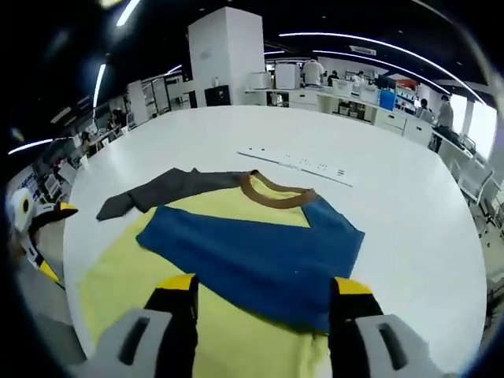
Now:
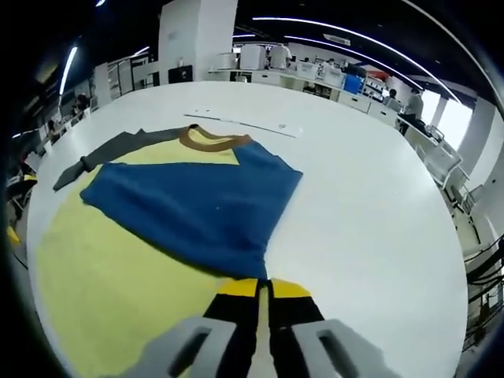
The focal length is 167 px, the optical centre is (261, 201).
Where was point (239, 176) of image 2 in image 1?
[311, 240]
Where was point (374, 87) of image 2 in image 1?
[405, 97]
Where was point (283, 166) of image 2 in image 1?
[348, 227]
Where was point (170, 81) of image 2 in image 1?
[208, 102]
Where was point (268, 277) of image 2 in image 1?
hidden
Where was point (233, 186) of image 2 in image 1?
[307, 252]
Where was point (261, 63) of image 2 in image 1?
[297, 82]
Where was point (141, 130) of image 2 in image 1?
[194, 169]
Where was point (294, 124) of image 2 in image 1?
[348, 166]
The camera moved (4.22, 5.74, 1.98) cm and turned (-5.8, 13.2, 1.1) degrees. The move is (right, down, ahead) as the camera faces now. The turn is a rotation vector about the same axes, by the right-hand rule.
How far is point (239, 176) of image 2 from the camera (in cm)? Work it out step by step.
Same point in image 1: (311, 240)
Lens distortion: small
Without the rotation = (311, 240) rotated by (5.8, -13.2, -1.1) degrees = (271, 221)
Parallax in y = 221 - 176 = 45 px
Pixels from centre = 221 - 201 = 20 px
Depth = (focal length * move down - pixels from centre * move ahead) / parallax = (167 * 5.74 - 20 * 1.98) / 45 = (958.58 - 39.6) / 45 = 918.98 / 45 = 20.4 cm
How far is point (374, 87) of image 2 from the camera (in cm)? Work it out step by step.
Same point in image 1: (405, 97)
Lens distortion: too large to triangulate
Depth: about 350.7 cm
